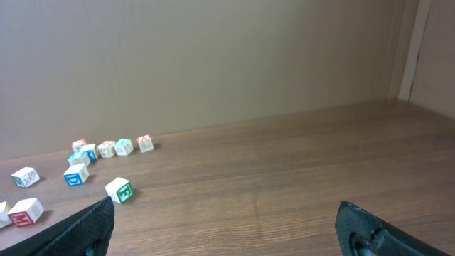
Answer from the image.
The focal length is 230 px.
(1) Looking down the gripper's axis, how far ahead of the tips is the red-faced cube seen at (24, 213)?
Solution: Something like 205 mm.
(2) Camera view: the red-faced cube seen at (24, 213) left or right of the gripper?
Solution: Pretty sure it's left.
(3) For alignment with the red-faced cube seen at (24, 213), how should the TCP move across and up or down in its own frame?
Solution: The gripper should go 327 mm left and 210 mm down.
